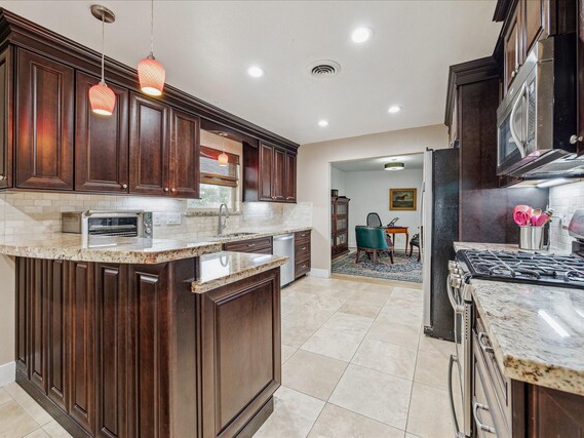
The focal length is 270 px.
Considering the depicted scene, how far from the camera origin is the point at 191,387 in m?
1.16

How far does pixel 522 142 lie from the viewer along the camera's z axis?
1.28 metres

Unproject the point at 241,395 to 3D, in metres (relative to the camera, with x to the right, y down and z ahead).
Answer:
(-0.26, 0.93, 1.43)

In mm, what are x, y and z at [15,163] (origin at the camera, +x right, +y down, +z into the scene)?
(-1857, -373, 1854)

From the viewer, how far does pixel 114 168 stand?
94.4 inches

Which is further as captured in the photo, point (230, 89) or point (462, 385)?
point (230, 89)

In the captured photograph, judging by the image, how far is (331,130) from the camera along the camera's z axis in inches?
171

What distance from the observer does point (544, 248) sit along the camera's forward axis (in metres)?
1.96

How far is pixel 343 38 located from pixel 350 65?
0.39 metres

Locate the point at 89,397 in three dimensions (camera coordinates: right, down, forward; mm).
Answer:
(-1000, 884, 1355)

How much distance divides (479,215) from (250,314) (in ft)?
7.12

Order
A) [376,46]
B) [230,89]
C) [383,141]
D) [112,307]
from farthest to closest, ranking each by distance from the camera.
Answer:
1. [383,141]
2. [230,89]
3. [376,46]
4. [112,307]

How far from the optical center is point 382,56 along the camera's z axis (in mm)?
2260

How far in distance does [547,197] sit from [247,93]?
2965mm

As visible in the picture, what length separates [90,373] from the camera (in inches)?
53.1

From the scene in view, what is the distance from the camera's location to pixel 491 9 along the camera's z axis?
1.74 meters

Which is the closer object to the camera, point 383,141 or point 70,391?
point 70,391

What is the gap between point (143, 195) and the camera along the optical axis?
2.63 meters

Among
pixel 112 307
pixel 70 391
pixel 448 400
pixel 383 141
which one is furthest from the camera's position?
pixel 383 141

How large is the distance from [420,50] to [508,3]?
24.1 inches

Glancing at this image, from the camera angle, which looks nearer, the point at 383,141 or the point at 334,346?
the point at 334,346

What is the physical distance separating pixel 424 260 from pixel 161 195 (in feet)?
9.04

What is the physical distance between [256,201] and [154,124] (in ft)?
6.22
